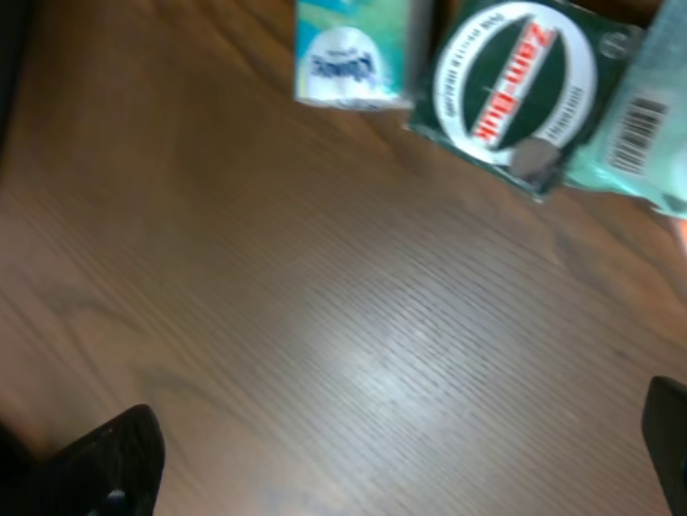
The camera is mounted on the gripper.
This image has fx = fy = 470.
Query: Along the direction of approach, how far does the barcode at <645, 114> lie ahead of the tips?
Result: ~8.1 cm.
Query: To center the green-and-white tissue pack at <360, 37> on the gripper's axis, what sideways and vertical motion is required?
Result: 1.1 cm left; 7.4 cm up.
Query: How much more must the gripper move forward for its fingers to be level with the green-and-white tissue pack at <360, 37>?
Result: ~12.6 cm.
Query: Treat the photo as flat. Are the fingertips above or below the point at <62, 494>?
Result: Above.
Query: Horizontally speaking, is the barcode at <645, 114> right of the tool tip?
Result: Yes.
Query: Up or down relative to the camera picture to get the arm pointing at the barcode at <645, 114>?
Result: Up.
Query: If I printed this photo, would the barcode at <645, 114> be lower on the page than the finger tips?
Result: No.
